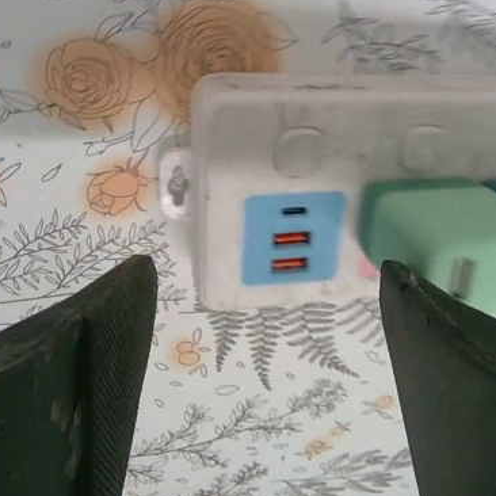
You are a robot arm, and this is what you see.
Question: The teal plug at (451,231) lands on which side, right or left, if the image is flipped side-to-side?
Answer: left

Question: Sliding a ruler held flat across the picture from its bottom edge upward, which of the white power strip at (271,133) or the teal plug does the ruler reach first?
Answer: the teal plug

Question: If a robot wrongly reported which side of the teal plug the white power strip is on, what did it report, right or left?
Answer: right

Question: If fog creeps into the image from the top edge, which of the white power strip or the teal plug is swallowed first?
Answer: the white power strip

